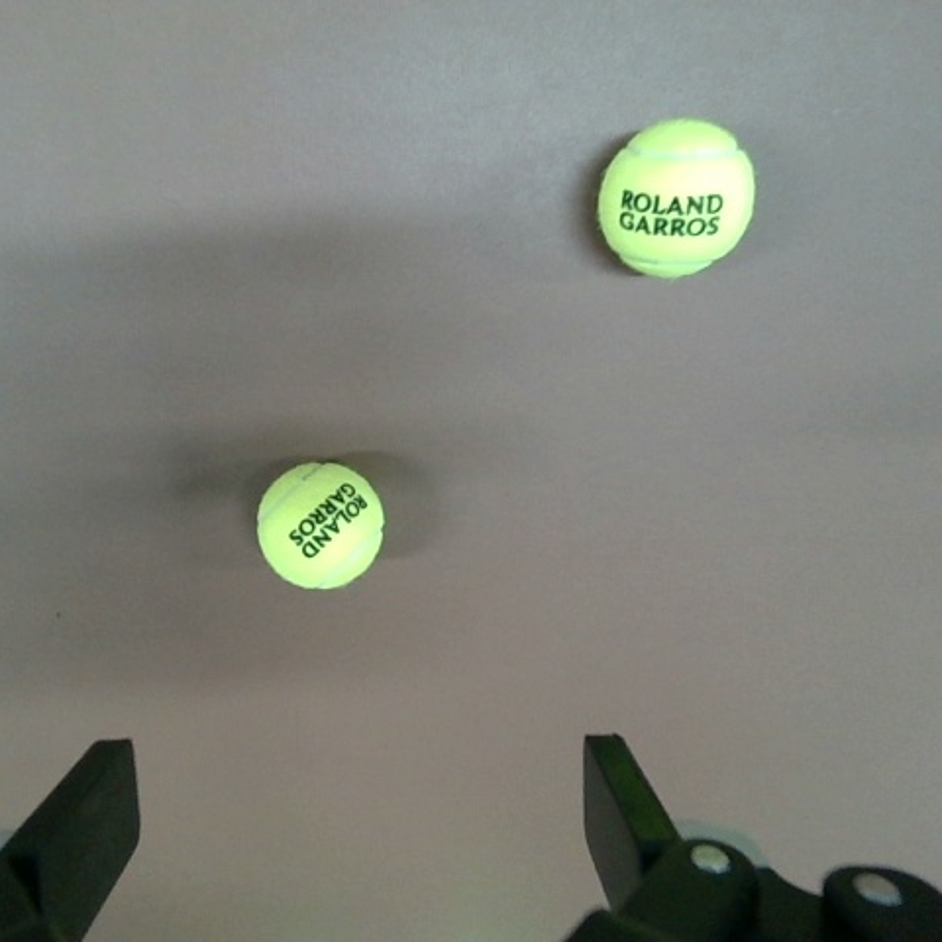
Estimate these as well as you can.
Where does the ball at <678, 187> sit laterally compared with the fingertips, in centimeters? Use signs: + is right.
12.7
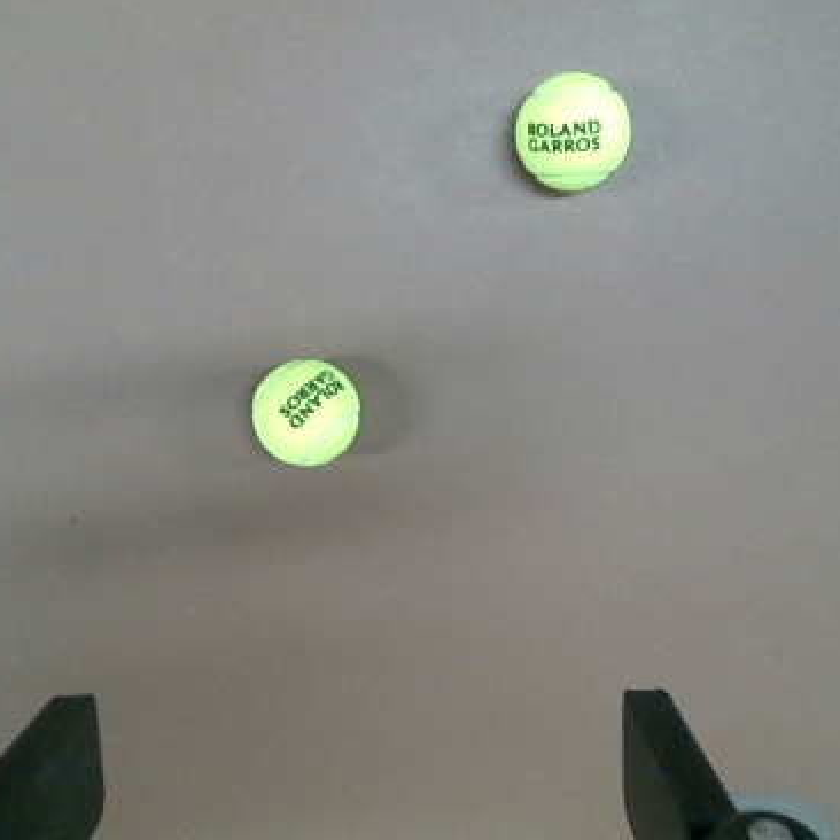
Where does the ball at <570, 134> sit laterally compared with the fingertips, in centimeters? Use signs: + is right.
10.0
